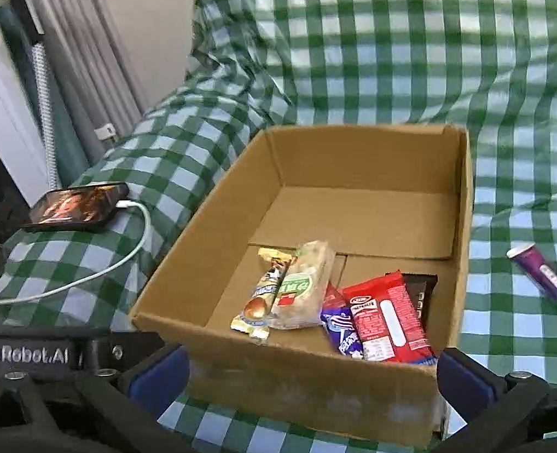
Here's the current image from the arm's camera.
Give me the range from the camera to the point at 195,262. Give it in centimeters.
Somewhere near 43.7 centimetres.
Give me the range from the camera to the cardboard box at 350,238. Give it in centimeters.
Somewhere near 50.0 centimetres.
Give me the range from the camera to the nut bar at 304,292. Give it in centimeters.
Somewhere near 39.2 centimetres.
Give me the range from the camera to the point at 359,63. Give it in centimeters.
Somewhere near 66.4 centimetres.
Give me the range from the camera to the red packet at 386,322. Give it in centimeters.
Somewhere near 35.6 centimetres.
